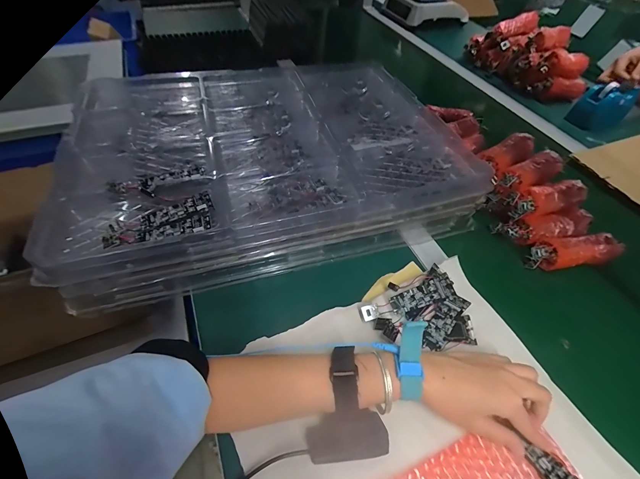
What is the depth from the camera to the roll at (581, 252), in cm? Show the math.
Opposite edges: (525, 257), (625, 248)
Physical size across the view ≈ 13.9 cm
Apparent size = √((625 − 525)² + (257 − 248)²) = 100 px
Focal length ≈ 300 px
Distance from the camera = focal length × physical size / apparent size = 300 × 13.9 / 100 = 41.7 cm
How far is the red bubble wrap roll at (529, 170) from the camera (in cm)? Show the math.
Opposite edges: (498, 187), (559, 156)
Physical size across the view ≈ 10.6 cm
Apparent size = √((559 − 498)² + (187 − 156)²) = 68 px
Distance from the camera = focal length × physical size / apparent size = 300 × 10.6 / 68 = 46.8 cm
